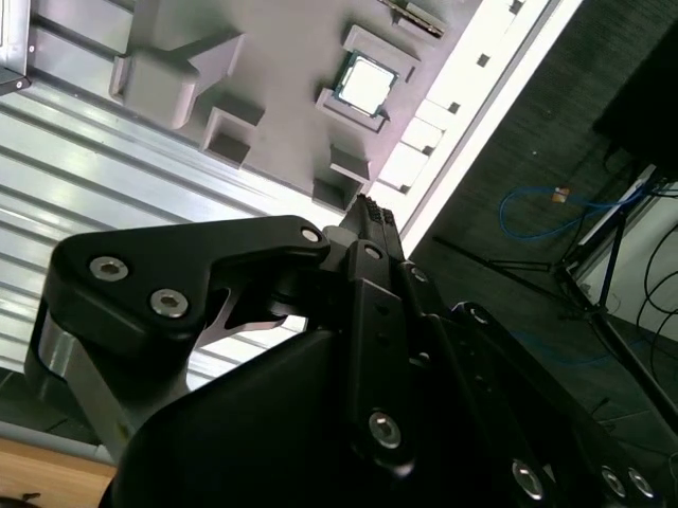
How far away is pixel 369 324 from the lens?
0.294 ft

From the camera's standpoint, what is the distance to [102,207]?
39.2 centimetres

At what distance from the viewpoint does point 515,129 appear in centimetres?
120.0

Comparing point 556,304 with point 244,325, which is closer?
point 244,325

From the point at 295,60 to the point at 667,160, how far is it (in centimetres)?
104.6

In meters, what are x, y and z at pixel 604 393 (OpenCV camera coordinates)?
(1.175, 0.630, 1.830)

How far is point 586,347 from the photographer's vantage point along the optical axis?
1667 millimetres

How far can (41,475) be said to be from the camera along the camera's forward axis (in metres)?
0.870

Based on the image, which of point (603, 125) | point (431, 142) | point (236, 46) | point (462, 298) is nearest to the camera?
point (236, 46)

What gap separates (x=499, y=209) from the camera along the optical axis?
1344 mm

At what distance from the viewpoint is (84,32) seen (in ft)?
1.022

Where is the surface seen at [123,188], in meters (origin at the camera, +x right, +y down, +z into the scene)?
(-0.196, -0.056, 0.381)

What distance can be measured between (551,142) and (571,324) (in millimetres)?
756

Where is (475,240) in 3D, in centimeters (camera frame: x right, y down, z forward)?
(46.1, -3.3, 141.0)

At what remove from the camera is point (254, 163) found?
0.360 meters

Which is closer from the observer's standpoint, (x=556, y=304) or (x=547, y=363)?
(x=556, y=304)

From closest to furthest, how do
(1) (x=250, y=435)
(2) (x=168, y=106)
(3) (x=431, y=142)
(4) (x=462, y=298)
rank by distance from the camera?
(1) (x=250, y=435)
(2) (x=168, y=106)
(3) (x=431, y=142)
(4) (x=462, y=298)

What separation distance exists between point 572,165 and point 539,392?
1365mm

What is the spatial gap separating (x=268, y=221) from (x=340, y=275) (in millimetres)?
25

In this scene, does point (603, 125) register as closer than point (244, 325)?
No

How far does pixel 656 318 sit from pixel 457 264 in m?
0.696

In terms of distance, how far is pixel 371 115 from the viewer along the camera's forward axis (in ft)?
1.066

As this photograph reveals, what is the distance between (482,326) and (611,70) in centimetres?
131.2
